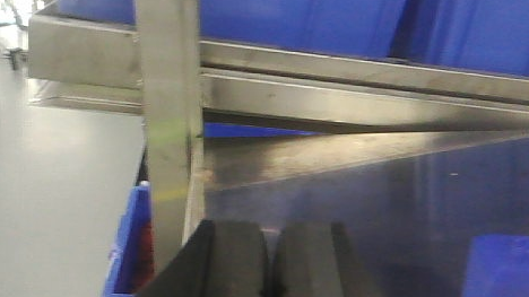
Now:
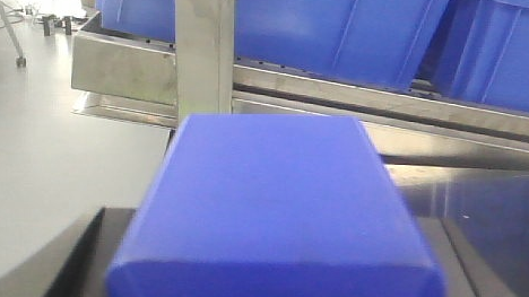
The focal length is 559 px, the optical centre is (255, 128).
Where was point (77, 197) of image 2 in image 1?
[52, 224]
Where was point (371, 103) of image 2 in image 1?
[346, 73]
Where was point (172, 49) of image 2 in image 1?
[133, 27]
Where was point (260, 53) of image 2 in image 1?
[229, 33]
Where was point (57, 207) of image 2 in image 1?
[31, 236]
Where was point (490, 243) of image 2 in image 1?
[484, 195]
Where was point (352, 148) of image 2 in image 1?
moved
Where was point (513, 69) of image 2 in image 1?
[489, 29]
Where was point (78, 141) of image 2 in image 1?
[51, 170]
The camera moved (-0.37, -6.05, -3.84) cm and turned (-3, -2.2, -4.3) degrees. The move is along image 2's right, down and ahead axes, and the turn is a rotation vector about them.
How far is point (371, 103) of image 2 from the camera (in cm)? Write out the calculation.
Match in image 1: (346, 73)
Lens distortion: small
Without the rotation = (346, 73) rotated by (3, 2.2, 4.3) degrees = (374, 51)
Parallax in y = 51 - 103 = -52 px
Pixels from centre = 51 - 128 = -77 px
Depth = (focal length · move down - pixels from centre · move ahead) / parallax = (559 · (-6.05) - (-77) · (-3.84)) / (-52) = (-3381.95 - 295.68) / (-52) = -3677.63 / (-52) = 70.7 cm
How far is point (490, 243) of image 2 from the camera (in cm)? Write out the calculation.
Match in image 1: (484, 195)
Lens distortion: small
Without the rotation = (484, 195) rotated by (3, 2.2, 4.3) degrees = (503, 184)
Parallax in y = 184 - 243 = -59 px
Pixels from centre = 184 - 128 = 56 px
Depth = (focal length · move down - pixels from centre · move ahead) / parallax = (559 · (-6.05) - 56 · (-3.84)) / (-59) = (-3381.95 - (-215.04)) / (-59) = -3166.91 / (-59) = 53.7 cm
